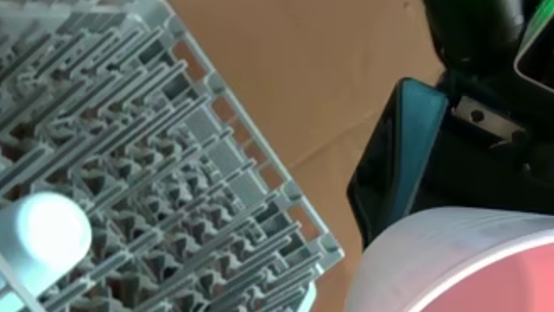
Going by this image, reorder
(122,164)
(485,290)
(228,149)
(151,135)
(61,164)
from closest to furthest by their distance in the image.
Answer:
(485,290) → (61,164) → (122,164) → (151,135) → (228,149)

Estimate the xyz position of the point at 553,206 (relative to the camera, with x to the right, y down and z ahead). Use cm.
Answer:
(11.7, 2.1, 21.9)

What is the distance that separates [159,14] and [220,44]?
221 millimetres

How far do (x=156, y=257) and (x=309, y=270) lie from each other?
25.7cm

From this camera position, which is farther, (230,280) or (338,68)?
(338,68)

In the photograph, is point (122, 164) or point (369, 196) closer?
point (369, 196)

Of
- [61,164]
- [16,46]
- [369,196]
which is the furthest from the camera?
[16,46]

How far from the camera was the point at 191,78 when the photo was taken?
2.660 ft

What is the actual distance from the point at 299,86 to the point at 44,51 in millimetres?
466

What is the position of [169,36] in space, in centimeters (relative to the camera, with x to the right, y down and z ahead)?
(-14.7, -16.7, 80.2)

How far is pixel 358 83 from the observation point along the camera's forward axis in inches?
37.47

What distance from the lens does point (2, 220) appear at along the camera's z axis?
391mm

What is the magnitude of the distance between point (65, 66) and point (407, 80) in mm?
498

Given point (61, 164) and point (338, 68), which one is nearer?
point (61, 164)

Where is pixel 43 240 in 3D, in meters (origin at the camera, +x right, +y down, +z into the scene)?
(-0.158, 0.058, 0.391)

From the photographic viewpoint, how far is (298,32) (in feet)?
3.155

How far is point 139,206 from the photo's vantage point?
25.11 inches

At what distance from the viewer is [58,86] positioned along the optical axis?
607 mm

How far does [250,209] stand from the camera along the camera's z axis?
79.2 centimetres

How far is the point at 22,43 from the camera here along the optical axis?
61.1 centimetres

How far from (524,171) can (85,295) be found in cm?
42.3

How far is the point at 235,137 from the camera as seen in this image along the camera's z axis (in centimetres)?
80.7

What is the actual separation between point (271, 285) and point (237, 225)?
95mm
